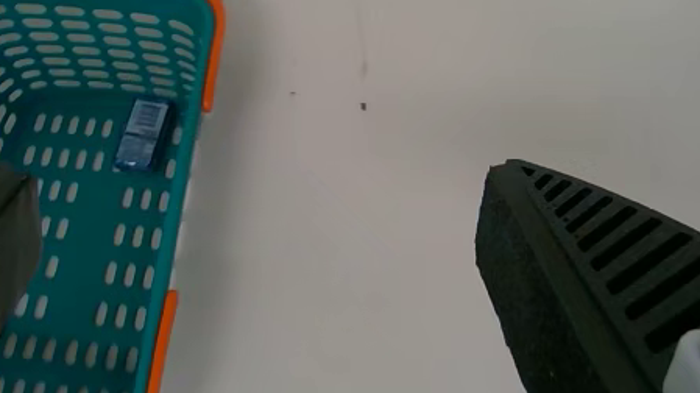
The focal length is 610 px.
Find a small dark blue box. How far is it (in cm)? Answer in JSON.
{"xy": [144, 138], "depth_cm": 60.1}
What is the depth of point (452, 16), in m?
0.53
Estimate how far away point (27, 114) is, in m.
0.63
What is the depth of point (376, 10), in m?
0.53
